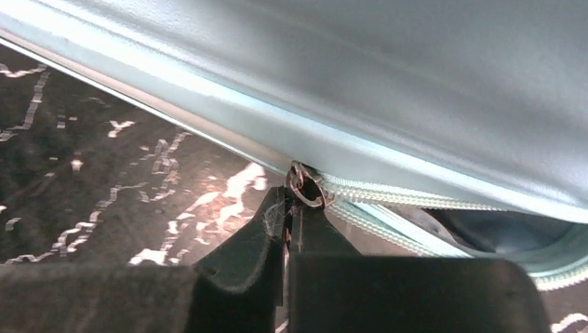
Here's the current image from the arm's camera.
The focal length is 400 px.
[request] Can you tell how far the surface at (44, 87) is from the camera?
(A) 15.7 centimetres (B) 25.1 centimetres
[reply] B
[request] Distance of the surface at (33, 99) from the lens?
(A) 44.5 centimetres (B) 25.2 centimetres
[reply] B
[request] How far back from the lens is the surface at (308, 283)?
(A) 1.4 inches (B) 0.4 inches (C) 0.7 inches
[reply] A
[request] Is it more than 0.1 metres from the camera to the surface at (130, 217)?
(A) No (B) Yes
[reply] B
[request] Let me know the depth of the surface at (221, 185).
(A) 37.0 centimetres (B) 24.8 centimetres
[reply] B
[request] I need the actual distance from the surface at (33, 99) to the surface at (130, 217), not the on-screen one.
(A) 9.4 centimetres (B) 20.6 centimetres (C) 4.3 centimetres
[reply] A
